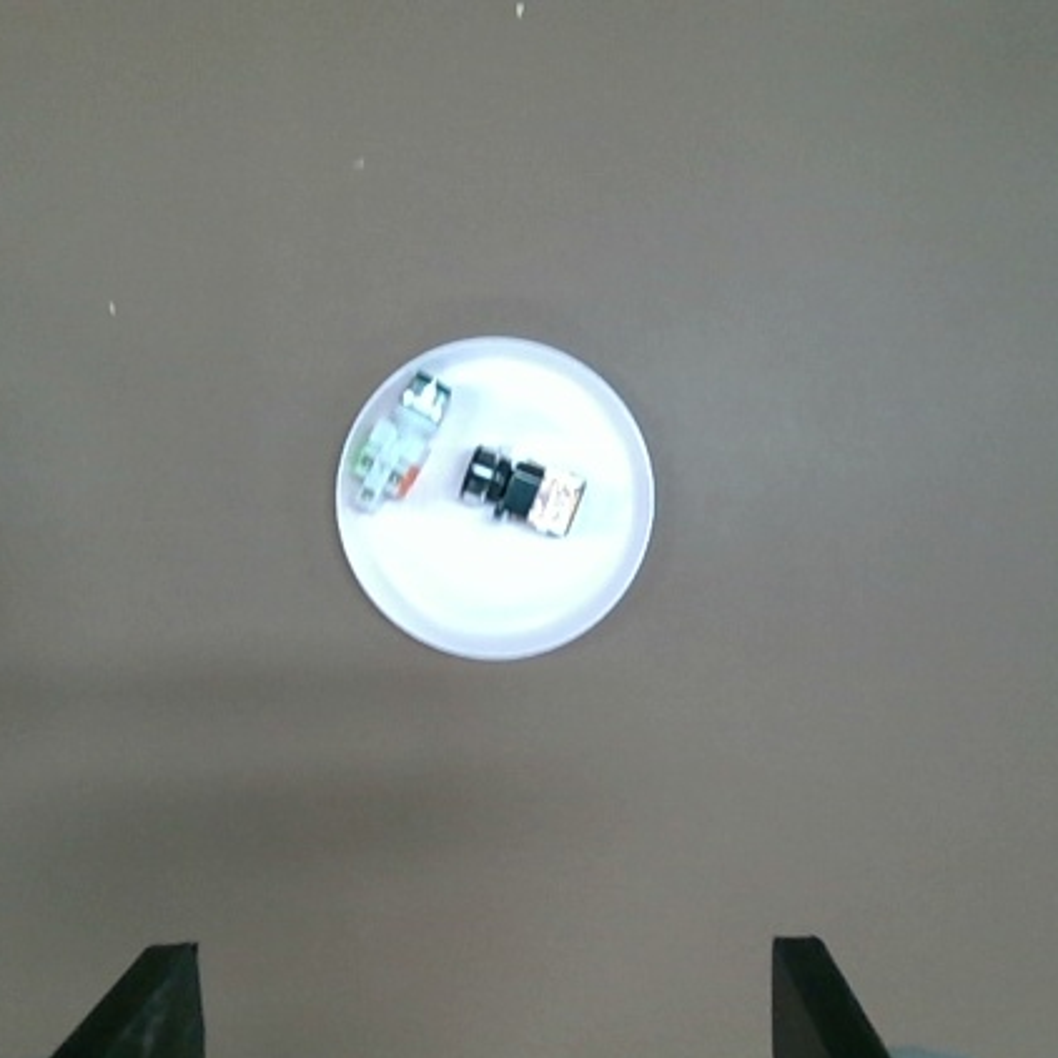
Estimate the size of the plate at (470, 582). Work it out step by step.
Real size ~ 18.8 cm
Edges: (495, 337), (495, 658)
Apparent size = 658 - 337 = 321 px
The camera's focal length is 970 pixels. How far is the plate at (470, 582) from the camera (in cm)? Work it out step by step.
Depth = focal length * real size / apparent size = 970 * 18.8 / 321 = 56.8 cm
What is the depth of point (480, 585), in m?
0.58
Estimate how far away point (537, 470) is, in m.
0.56
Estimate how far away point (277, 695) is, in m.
0.59
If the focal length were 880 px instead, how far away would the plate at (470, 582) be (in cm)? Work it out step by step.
Depth = focal length * real size / apparent size = 880 * 18.8 / 321 = 51.5 cm
